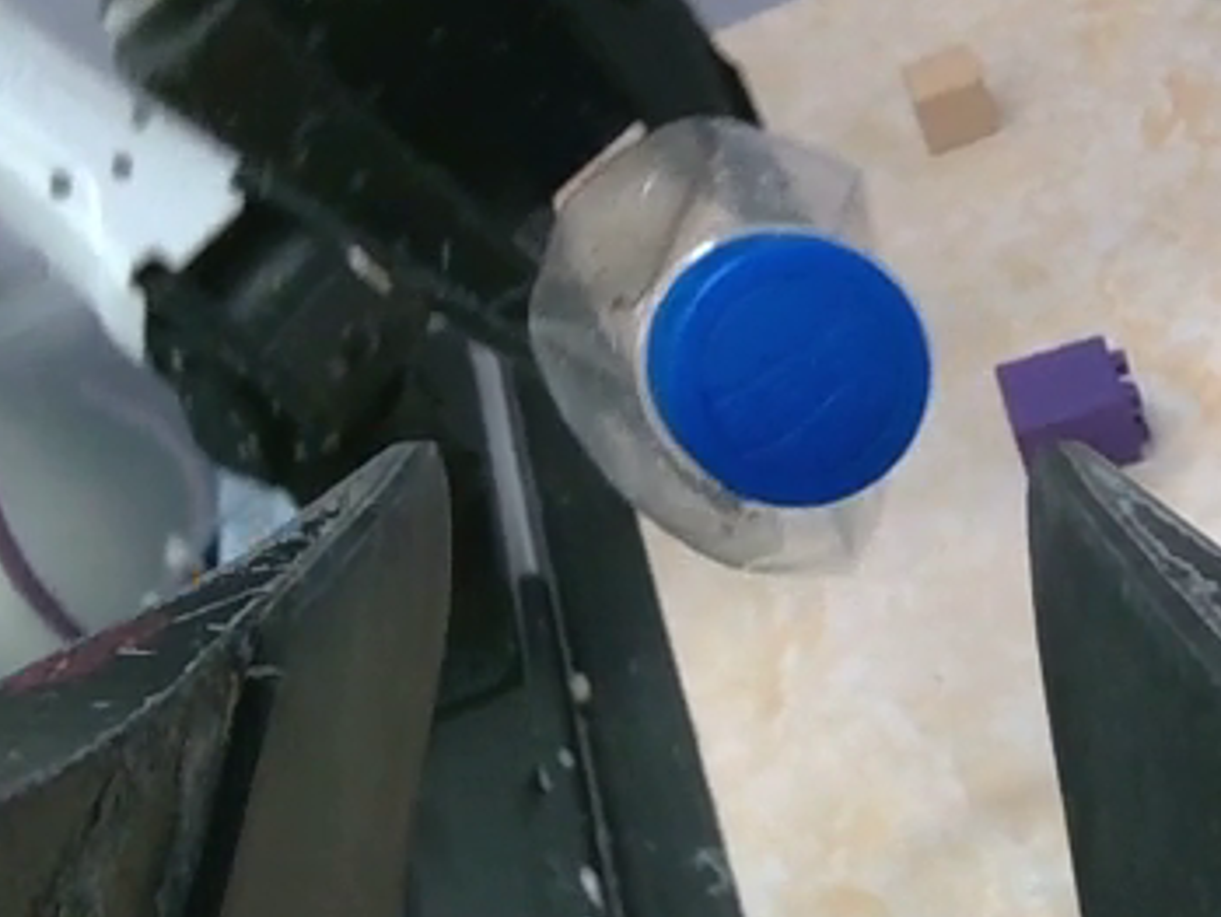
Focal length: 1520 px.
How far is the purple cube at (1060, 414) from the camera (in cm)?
48.3
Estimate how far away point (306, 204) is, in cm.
23.6
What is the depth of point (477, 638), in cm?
53.0
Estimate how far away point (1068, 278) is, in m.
0.574
